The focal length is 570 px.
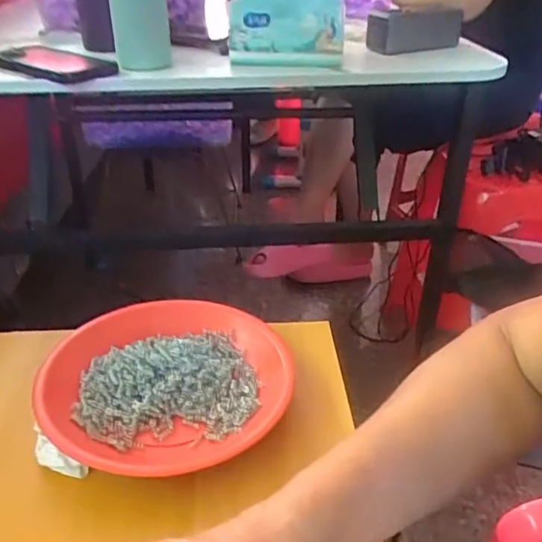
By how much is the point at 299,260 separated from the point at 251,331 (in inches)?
33.39

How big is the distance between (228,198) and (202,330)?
60.66 inches

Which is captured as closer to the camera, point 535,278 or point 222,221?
point 535,278

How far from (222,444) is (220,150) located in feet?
4.440

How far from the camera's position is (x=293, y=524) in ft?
0.899

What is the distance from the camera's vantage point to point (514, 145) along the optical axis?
1.014m

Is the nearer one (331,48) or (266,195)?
(331,48)

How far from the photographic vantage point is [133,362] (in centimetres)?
45.5

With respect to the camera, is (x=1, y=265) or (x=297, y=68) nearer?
(x=297, y=68)

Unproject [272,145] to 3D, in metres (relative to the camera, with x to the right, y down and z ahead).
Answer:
(0.008, -0.505, 2.297)

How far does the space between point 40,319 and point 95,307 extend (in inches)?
5.27

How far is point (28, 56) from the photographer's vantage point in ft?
2.449

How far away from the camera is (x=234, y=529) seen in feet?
0.876

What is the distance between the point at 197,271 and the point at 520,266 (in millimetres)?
920

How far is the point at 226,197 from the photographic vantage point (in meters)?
2.028

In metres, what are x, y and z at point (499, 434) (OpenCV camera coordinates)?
(0.137, 0.098, 0.341)

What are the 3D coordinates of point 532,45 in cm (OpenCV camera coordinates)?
(54.7, -47.1, 118.9)

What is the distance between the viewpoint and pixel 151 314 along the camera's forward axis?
518 millimetres

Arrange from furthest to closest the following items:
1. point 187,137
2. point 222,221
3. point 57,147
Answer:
point 222,221
point 187,137
point 57,147

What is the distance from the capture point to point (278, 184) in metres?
2.067

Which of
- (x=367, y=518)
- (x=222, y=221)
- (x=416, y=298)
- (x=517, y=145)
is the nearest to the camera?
(x=367, y=518)

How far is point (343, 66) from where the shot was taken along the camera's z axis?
70.6cm

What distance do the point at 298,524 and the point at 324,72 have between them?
56.2 centimetres
